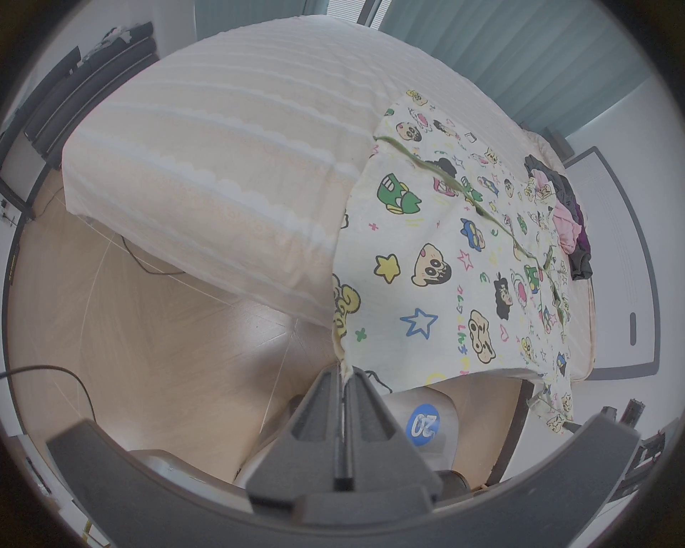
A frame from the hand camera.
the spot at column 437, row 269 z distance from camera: 17 cm.
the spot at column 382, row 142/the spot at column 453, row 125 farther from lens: The spot at column 453, row 125.
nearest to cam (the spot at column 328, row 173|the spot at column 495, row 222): The spot at column 328, row 173.
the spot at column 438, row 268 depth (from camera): 17 cm.
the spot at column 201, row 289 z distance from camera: 48 cm.
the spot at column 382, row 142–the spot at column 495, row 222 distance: 21 cm.
